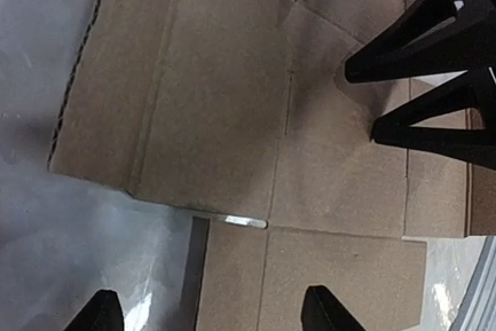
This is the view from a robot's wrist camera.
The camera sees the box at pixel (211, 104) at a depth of 0.148 m.
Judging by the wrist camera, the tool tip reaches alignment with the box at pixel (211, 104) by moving up.
